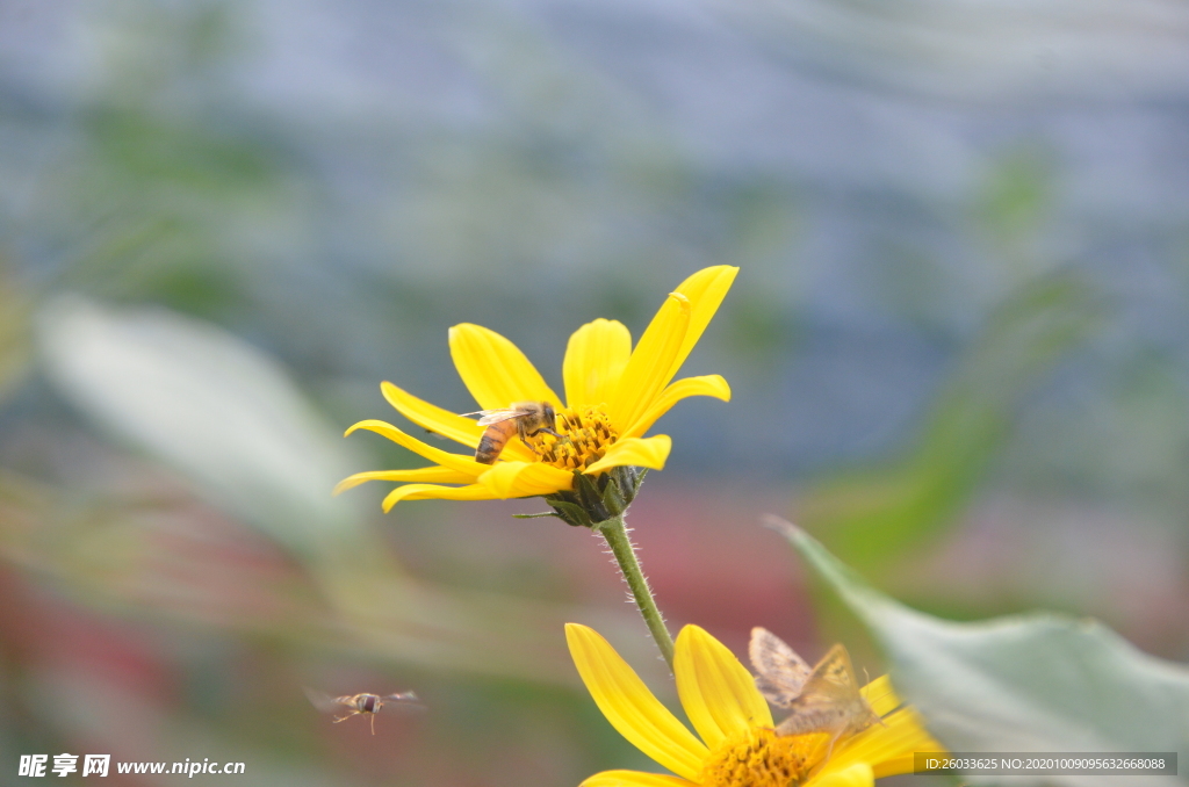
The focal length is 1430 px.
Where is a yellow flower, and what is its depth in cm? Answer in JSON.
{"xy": [585, 414], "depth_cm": 19.3}
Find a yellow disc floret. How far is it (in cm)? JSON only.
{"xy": [576, 438], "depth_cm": 18.7}
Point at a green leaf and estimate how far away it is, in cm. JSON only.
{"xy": [206, 414], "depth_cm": 31.5}
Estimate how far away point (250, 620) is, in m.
0.352
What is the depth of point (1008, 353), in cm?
34.7
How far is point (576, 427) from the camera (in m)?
0.190
